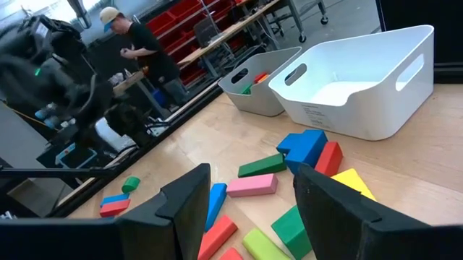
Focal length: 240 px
To move the white bin at pixel column 372, row 94 toward the middle of the image, do I slide it left or right? Left
Going from the top of the image toward the bottom, which do you get to later: the green block at pixel column 288, row 227 or the pink bar? The green block
If the photo were read like a map with north at the top, which of the pink bar or the green block at pixel column 288, row 227 would be further south? The green block
Which vertical edge of the frame is the closest one to the white bin at pixel column 372, row 94, right or left? Right
On which side of the green block at pixel column 288, row 227, left or right as the camera sees it, should a brace go so it doesn't tip when the gripper pushes it sideways? Right
